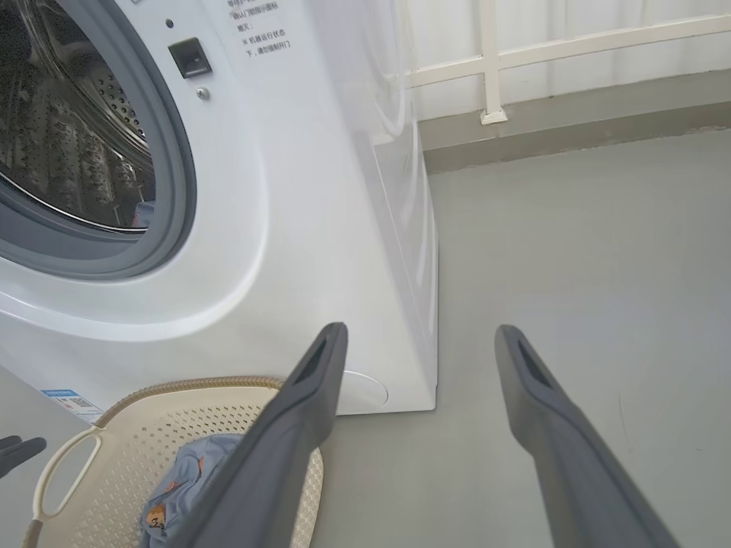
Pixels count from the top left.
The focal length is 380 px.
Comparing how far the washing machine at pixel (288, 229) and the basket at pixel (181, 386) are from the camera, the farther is the basket.
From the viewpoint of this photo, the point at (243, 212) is 13.4 inches away.
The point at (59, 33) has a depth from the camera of 22.8 inches.
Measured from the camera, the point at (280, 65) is 9.3 inches away.
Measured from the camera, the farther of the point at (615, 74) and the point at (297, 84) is the point at (615, 74).
